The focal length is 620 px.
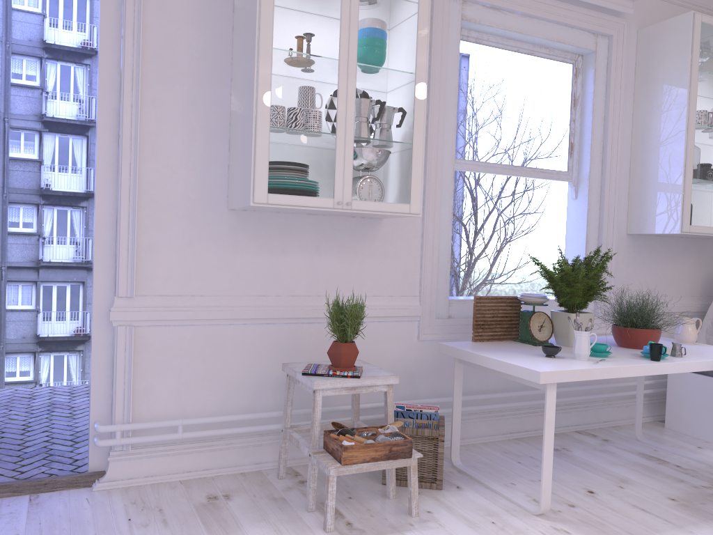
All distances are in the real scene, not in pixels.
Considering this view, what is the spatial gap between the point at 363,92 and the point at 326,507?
1.73 m

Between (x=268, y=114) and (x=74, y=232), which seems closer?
(x=268, y=114)

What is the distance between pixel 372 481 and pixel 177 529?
924 mm

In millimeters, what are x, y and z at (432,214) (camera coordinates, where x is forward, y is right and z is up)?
(3370, 416, 291)

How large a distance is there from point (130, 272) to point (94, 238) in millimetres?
217

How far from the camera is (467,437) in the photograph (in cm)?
349

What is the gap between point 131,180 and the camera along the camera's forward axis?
268 centimetres

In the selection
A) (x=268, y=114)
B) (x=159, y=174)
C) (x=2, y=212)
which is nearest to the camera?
(x=268, y=114)

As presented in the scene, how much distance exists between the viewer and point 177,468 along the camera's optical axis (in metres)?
2.82

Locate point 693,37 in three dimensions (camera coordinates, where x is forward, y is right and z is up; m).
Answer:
(3.63, 1.98, 1.35)

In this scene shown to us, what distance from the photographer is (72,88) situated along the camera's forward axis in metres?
5.59

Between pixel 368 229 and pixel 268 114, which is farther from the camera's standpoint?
pixel 368 229

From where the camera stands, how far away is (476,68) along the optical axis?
11.9 ft

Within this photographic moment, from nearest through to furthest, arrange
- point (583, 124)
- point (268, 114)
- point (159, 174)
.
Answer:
point (268, 114) → point (159, 174) → point (583, 124)

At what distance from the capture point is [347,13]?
2677mm

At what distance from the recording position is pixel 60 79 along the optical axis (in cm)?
555

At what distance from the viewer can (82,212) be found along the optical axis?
5673 millimetres

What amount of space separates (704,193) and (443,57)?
1.81 m

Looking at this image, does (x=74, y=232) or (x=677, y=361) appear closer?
(x=677, y=361)

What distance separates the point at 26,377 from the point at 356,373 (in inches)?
166

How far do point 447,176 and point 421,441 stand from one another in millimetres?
1463

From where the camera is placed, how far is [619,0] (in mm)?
3784

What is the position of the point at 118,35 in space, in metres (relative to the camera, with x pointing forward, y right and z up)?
(2.70, -1.04, 1.01)
